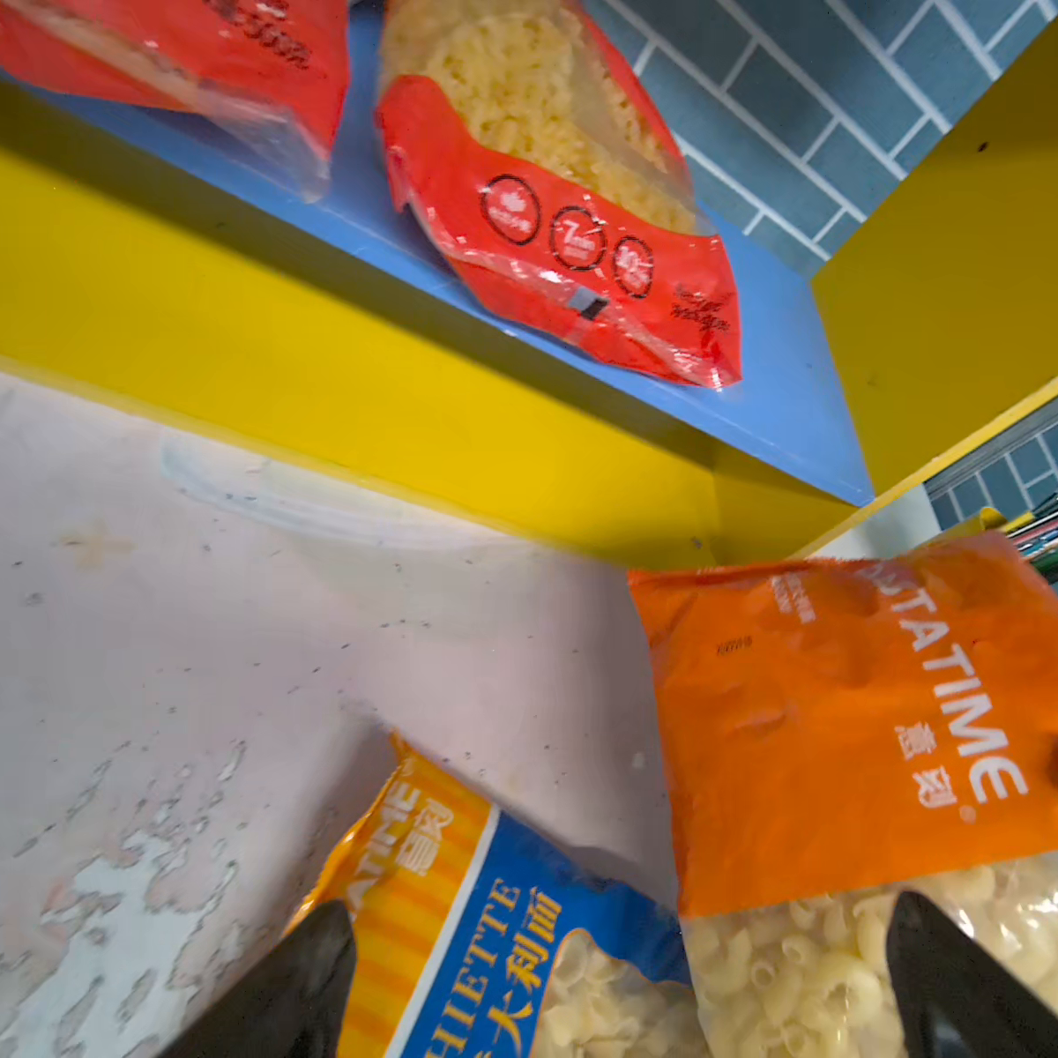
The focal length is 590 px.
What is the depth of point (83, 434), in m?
0.269
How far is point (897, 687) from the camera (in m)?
0.209
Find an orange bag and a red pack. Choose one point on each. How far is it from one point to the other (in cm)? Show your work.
Orange bag: pixel (877, 699), depth ≈ 20.7 cm
Red pack: pixel (248, 63), depth ≈ 15.5 cm
Offset in the image plane ≈ 25.0 cm
Depth offset = 20.7 − 15.5 = 5.2 cm
Total distance = √(offset in the image plane² + depth offset²) = √(25.0² + 5.2²) = 25.5 cm
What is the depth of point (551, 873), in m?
0.267
